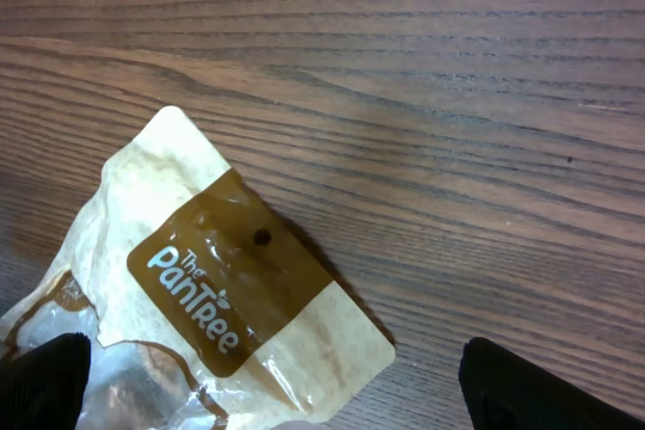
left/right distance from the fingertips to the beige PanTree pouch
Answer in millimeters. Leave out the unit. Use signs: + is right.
-17
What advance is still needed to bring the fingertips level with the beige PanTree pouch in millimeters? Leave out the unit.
61
